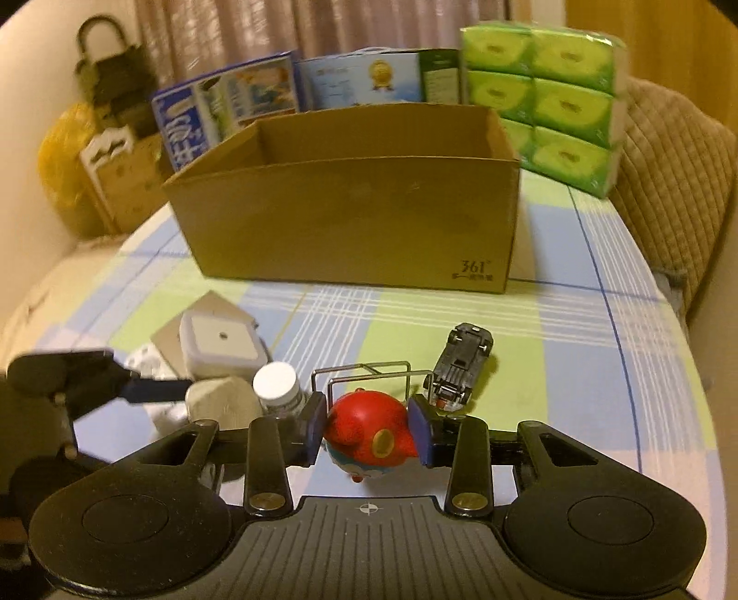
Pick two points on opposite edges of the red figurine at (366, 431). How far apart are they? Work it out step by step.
Actual size ≈ 3.3 cm
Endpoints: (356, 390), (376, 468)
Size in the image = √((376 − 356)² + (468 − 390)²) = 81 px
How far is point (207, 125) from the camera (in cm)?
50.9
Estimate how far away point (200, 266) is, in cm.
36.5
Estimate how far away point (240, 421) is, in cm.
21.2
